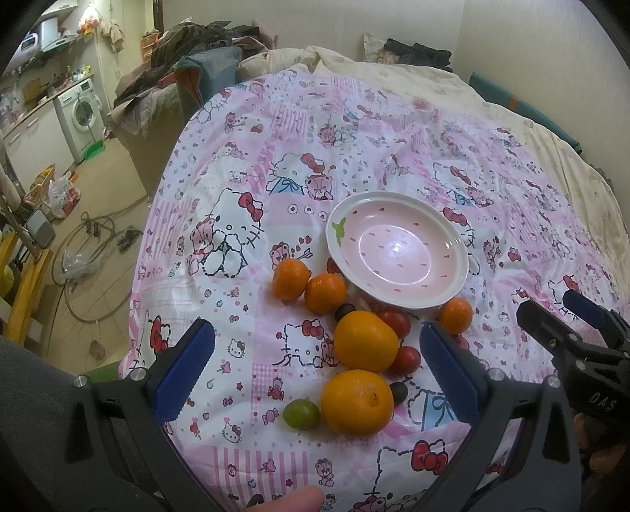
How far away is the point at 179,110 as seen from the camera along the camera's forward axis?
545 mm

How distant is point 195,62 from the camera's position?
32.9 cm

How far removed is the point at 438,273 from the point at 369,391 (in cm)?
19.6

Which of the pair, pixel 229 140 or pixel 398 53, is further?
pixel 398 53

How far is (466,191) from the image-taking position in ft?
1.35

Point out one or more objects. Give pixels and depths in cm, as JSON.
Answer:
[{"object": "green plum", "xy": [301, 413], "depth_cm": 16.6}, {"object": "empty strawberry plate", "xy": [453, 240], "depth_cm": 31.4}]

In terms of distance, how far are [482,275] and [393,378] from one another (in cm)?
20.4

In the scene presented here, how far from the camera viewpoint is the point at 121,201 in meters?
1.03

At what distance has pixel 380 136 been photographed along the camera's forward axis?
51.7 centimetres

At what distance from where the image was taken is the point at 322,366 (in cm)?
21.6

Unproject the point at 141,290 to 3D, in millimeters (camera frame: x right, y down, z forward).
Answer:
(-244, 52, 272)

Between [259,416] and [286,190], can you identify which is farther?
[286,190]

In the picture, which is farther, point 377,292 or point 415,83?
point 415,83

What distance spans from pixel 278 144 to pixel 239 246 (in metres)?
0.27

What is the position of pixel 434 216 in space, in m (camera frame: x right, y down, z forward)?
(0.183, -0.056, 0.343)

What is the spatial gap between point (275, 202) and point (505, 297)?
1.200 feet

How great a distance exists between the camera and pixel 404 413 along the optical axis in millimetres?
181

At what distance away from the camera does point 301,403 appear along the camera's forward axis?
17.4cm
